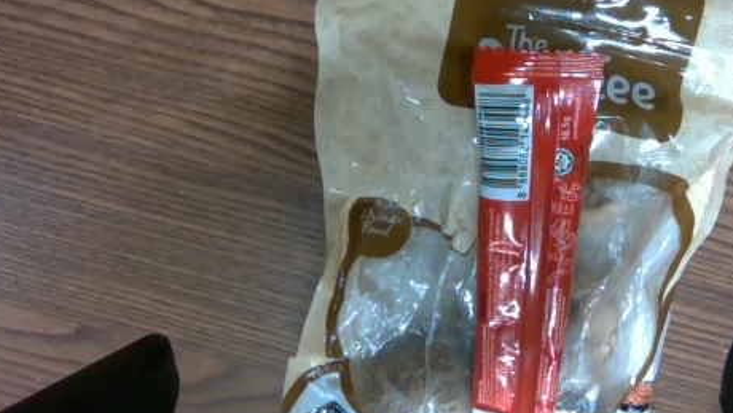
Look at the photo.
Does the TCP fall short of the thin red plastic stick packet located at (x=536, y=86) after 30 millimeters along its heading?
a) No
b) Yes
b
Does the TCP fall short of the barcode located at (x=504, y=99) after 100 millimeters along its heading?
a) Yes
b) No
b
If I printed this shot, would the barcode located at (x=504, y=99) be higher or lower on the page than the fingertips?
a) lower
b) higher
b
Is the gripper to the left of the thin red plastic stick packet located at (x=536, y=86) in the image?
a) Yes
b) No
a
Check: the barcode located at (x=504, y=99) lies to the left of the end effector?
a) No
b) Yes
a
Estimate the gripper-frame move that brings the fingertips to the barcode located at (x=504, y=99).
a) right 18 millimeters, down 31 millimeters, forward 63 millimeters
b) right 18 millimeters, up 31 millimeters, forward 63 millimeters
b
